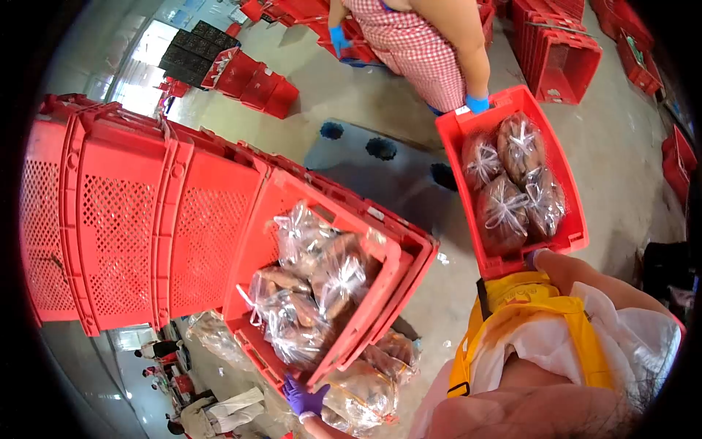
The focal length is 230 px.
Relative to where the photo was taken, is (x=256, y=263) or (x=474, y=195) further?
(x=474, y=195)

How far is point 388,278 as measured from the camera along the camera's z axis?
44.8cm

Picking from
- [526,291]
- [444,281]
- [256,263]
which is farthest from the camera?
[444,281]

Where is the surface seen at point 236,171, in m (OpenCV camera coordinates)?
(-0.372, -0.141, 0.572)

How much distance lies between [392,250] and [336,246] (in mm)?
214

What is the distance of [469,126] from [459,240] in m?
0.769

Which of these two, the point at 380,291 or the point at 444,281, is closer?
the point at 380,291

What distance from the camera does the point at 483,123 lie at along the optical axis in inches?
30.95

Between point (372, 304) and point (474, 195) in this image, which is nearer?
point (372, 304)

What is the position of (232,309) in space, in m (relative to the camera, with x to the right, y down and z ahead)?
(-0.503, 0.346, 0.708)

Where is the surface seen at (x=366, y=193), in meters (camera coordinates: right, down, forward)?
(0.022, -0.170, 1.438)

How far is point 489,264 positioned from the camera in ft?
2.243

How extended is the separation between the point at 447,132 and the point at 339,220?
62.1 cm

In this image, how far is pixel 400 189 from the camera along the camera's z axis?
4.468ft

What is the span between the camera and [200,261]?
1.809ft

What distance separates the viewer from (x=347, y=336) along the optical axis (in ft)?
1.495

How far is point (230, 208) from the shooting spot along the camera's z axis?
0.584 m

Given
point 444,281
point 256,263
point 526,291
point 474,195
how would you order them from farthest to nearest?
point 444,281
point 474,195
point 256,263
point 526,291

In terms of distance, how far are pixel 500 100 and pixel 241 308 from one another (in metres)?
1.310

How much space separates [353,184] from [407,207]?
0.393 m

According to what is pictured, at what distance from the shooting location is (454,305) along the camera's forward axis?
1.362 m

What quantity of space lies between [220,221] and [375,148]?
3.937 ft

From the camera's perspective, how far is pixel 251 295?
0.703 metres
